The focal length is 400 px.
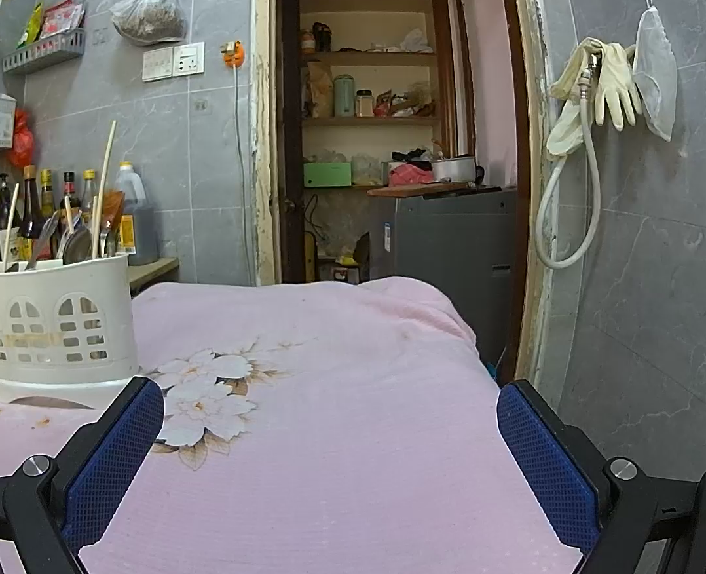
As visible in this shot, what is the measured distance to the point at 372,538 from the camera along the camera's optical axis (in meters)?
0.184

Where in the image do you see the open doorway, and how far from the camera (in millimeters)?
(389,89), 2086 millimeters

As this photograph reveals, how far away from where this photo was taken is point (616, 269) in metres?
0.797

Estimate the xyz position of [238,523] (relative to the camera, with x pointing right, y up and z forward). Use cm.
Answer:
(-6.1, -13.4, 19.2)

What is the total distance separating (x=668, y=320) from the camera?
610 millimetres

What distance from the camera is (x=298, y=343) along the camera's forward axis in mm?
446

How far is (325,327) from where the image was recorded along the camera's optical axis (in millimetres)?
490

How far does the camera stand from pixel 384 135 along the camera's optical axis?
84.47 inches

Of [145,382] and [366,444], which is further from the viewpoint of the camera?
[366,444]

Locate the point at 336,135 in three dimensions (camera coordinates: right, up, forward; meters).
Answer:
(-0.083, 0.845, 2.142)

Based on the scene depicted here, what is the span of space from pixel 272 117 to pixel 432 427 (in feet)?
2.772

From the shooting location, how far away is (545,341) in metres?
1.023

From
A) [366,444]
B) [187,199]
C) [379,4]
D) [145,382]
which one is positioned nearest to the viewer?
[145,382]

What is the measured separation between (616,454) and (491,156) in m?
1.367

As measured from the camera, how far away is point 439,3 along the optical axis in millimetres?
1825

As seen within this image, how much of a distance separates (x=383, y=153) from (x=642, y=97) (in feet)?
5.583

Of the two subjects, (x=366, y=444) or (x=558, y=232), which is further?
(x=558, y=232)

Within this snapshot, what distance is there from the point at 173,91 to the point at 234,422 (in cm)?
87.4
